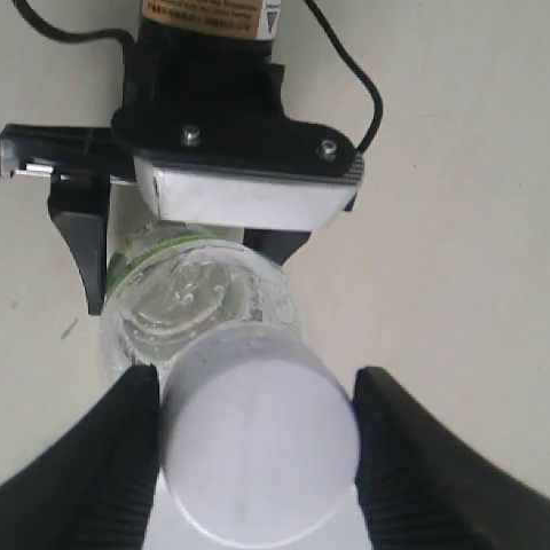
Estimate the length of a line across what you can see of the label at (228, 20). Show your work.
Physical size ≈ 5.1 cm
Edges: (154, 20), (279, 20)
Apparent size = 279 - 154 = 125 px
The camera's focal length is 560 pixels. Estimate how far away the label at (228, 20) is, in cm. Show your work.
Depth = focal length · physical size / apparent size = 560 · 5.1 / 125 = 22.8 cm
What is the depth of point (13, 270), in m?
0.314
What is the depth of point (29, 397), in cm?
32.0
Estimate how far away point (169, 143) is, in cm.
17.9
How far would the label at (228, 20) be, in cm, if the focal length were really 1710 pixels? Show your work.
Depth = focal length · physical size / apparent size = 1710 · 5.1 / 125 = 69.8 cm
